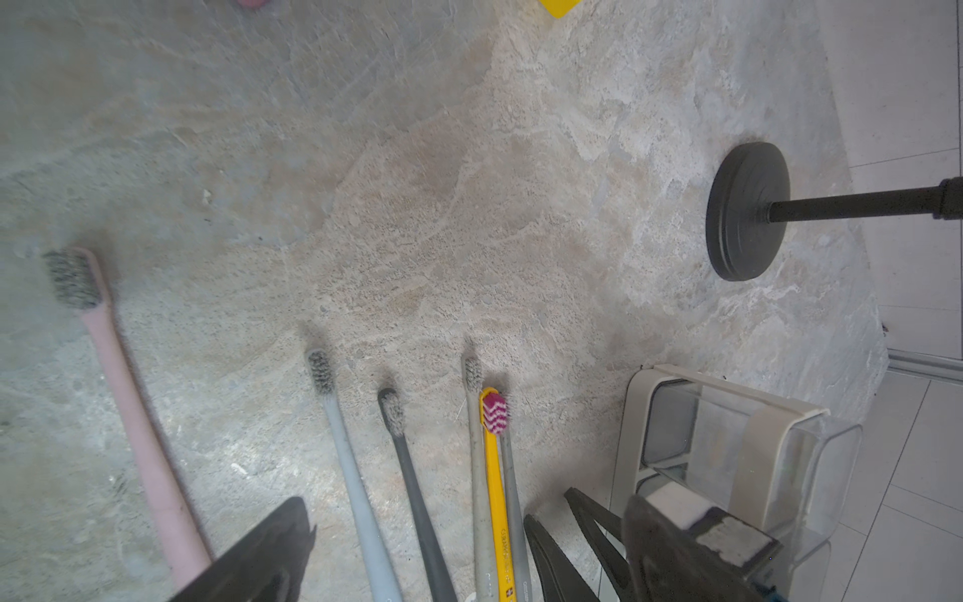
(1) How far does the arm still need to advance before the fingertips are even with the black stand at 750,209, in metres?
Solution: Only counting the approach direction, the black stand at 750,209 is forward of the fingertip plane by 0.231 m.
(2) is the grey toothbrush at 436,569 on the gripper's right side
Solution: nope
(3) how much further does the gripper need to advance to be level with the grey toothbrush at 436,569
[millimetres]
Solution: The fingertips would draw level with the grey toothbrush at 436,569 after a forward move of 55 mm.
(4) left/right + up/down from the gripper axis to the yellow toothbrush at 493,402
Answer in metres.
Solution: The in-plane displacement from the gripper axis to the yellow toothbrush at 493,402 amounts to 0.015 m to the right and 0.043 m down.
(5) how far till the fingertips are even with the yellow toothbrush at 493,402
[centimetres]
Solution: Along where the gripper points, the separation between its tips and the yellow toothbrush at 493,402 is 9.1 cm.
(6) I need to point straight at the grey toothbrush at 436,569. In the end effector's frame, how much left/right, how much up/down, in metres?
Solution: The in-plane displacement from the gripper axis to the grey toothbrush at 436,569 amounts to 0.019 m to the left and 0.134 m down.
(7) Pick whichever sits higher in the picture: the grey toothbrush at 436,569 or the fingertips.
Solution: The fingertips are higher in the picture.
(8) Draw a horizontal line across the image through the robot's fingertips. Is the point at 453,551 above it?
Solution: Nope.
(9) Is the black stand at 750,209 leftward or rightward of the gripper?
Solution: The lateral correction needed for the black stand at 750,209 is to the right.
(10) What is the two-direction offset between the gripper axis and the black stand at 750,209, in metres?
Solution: In the tool frame, pointing the fingers straight at the black stand at 750,209 calls for a shift of 0.242 m to the right and 0.034 m up.
